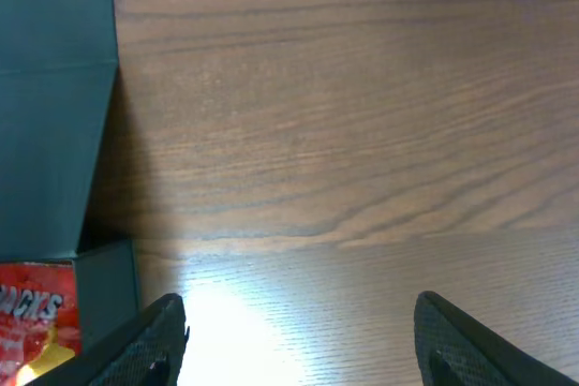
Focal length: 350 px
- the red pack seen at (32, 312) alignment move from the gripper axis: Left: 8.2 inches and down: 5.1 inches.
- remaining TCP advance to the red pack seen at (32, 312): 5.3 inches.
